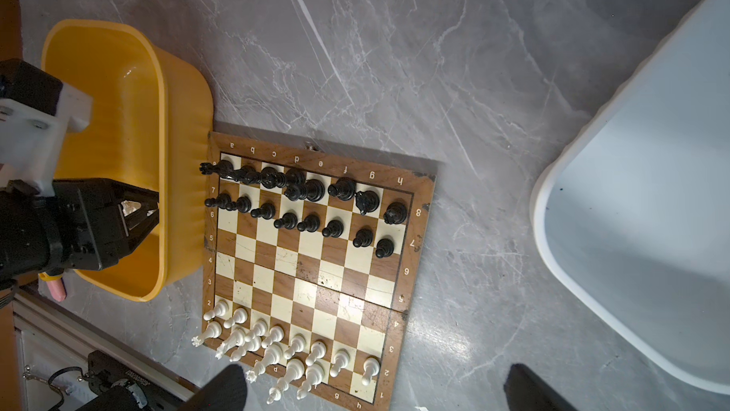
(1) How far do the fingertips need to slide left or right to match up with the white tub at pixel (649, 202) in centimeters? Digits only. Positive means right.
Solution: 20.0
(2) Euclidean distance, fingertips → the board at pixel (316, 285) in centimeters? Digits only.
Solution: 18.7
(3) how far till the fingertips are even with the white tub
I need it in centimeters. Digits only.
Solution: 11.7
